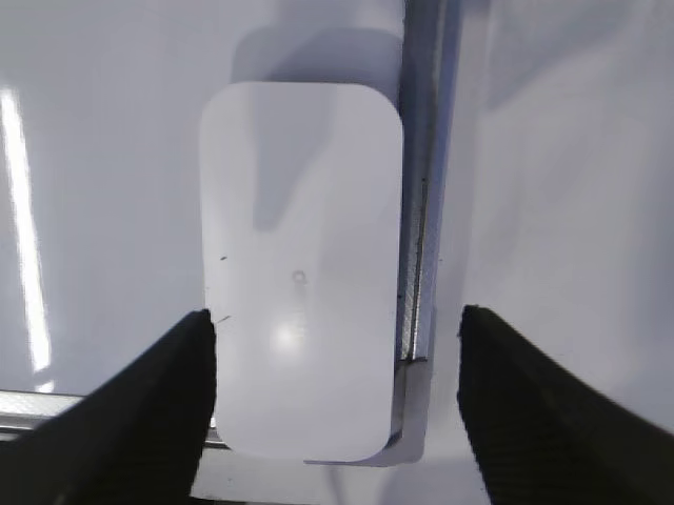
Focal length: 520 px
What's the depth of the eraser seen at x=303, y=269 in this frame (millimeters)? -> 163 mm
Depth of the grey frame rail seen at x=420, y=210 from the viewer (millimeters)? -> 187 mm
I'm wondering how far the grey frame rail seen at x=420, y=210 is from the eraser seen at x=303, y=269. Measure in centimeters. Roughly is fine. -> 5 cm
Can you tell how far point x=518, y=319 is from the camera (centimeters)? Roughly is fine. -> 21 cm
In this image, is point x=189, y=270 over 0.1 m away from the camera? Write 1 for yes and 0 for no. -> 1
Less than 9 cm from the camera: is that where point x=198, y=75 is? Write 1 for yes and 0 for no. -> 0
